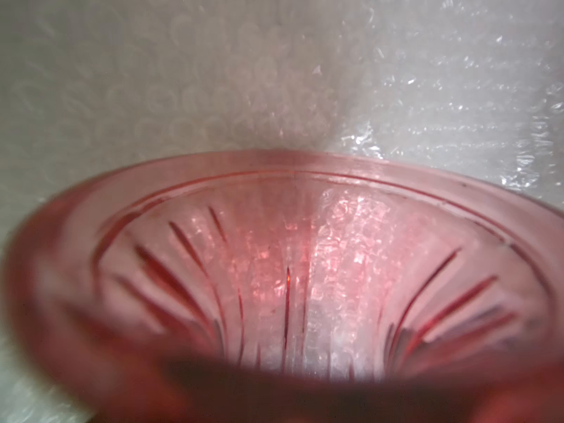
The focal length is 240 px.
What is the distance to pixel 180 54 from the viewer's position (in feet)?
0.264

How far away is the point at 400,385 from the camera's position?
9.2 cm

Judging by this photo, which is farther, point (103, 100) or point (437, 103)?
point (437, 103)

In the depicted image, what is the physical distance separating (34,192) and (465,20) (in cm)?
17.7

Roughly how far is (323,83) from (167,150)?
64 millimetres

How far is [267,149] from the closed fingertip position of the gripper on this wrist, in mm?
75

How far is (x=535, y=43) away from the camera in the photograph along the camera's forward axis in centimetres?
10.6

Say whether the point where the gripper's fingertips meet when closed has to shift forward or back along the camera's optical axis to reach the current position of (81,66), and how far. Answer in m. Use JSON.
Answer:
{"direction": "back", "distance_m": 0.019}

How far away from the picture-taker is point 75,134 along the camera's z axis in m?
0.082

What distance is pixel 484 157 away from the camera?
0.124 metres

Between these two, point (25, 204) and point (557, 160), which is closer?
point (25, 204)

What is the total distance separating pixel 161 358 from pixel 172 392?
0.070ft

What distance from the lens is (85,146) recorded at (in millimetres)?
84

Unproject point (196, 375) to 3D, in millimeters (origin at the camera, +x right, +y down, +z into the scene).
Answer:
(-31, 56, 90)

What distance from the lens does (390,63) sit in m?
0.095

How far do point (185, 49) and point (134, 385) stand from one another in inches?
4.22

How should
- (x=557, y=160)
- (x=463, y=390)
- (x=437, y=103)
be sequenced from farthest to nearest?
(x=557, y=160) → (x=437, y=103) → (x=463, y=390)

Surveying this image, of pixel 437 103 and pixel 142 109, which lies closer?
pixel 142 109

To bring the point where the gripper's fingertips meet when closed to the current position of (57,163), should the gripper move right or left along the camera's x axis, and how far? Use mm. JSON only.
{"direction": "left", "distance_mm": 82}

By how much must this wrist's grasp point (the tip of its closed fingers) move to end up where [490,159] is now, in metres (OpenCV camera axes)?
(0.112, -0.078, 0.030)

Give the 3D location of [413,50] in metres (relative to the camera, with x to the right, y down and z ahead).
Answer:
(0.056, -0.064, 0.095)

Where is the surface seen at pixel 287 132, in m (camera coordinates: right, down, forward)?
(0.003, -0.030, 0.096)

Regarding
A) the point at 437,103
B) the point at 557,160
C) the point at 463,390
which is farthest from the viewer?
the point at 557,160

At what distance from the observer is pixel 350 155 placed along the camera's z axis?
105 mm

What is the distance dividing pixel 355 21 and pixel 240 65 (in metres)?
0.047

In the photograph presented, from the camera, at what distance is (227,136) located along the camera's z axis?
93mm

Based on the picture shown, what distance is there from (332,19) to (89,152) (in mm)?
96
